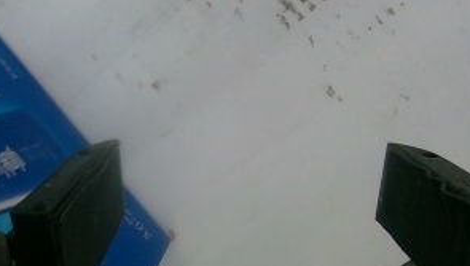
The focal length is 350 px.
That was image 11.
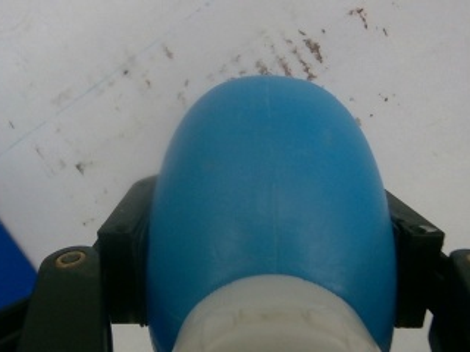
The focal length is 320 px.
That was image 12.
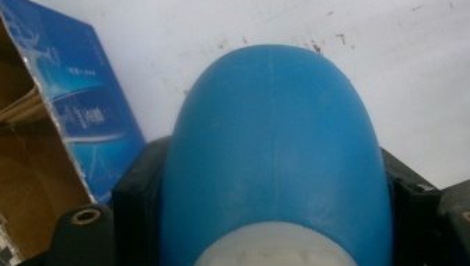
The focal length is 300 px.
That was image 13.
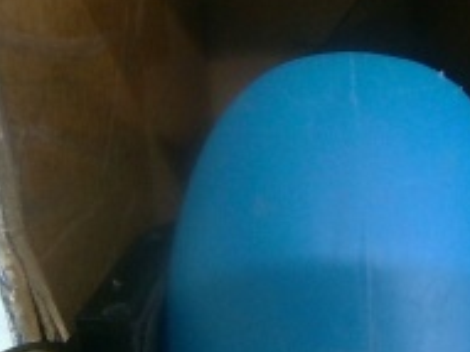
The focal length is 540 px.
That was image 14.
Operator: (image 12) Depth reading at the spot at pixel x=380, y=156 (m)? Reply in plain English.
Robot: Looks like 0.219 meters.
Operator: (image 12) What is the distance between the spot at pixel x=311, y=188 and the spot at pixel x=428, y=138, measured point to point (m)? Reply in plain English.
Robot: I get 0.183 meters.
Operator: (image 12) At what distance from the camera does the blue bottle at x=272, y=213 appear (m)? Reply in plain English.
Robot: Maybe 0.069 meters.
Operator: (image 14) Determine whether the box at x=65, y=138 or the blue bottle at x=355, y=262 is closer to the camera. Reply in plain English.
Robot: the blue bottle
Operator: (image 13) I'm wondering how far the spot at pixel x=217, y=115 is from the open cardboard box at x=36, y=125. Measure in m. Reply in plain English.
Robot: roughly 0.368 meters
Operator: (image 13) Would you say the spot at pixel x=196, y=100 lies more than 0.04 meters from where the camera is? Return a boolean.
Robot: true
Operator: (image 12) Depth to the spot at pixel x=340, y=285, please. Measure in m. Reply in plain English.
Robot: Approximately 0.067 meters.
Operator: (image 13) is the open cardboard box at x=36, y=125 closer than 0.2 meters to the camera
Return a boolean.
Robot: false
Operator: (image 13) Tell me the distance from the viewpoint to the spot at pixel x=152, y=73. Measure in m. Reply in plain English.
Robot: Roughly 0.407 meters from the viewpoint.
